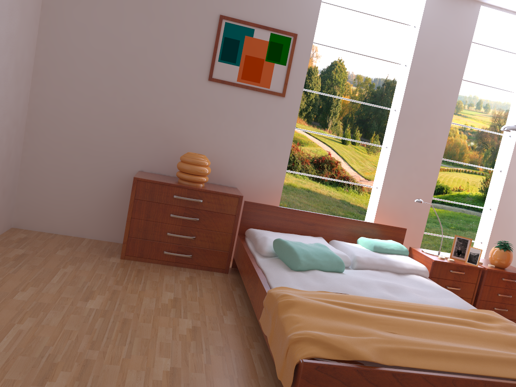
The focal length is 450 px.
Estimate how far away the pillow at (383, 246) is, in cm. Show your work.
Opposite edges: (357, 243), (407, 249)
Real span ≈ 39.8 cm
Span in pixels = √((407 - 357)² + (249 - 243)²) = 50 px
Depth = focal length × real span / span in pixels = 450 × 39.8 / 50 = 358.2 cm
